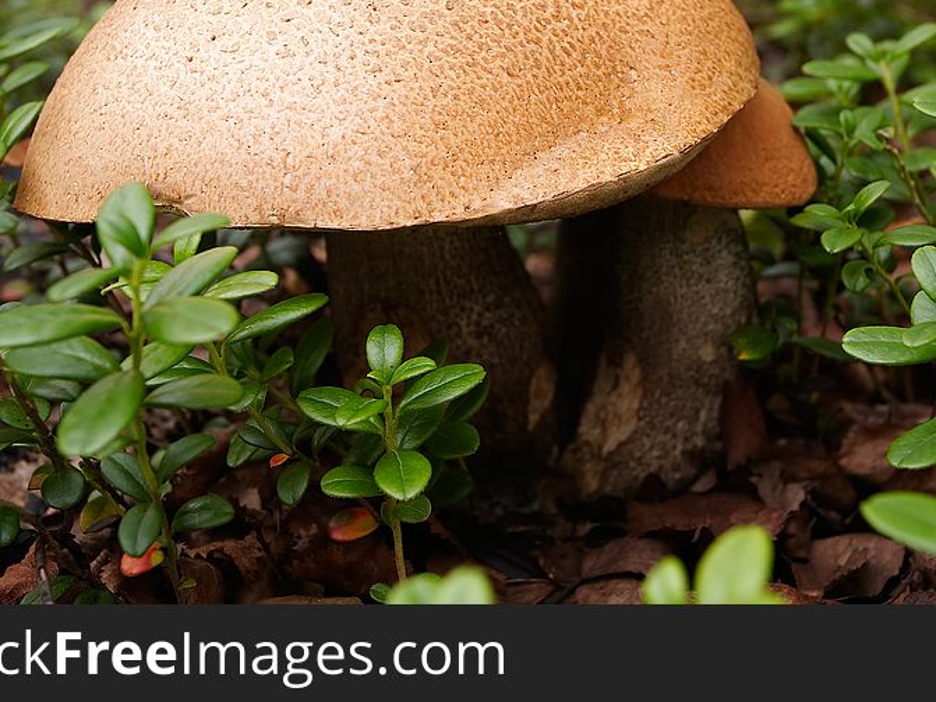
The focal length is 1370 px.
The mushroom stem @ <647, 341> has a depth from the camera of 11.3 inches.
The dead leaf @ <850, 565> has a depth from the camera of 10.2 inches.
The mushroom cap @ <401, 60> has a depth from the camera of 8.6 inches.
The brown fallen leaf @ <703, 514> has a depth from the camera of 10.9 inches.
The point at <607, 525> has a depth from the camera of 11.1 inches.
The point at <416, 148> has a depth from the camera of 8.4 inches.
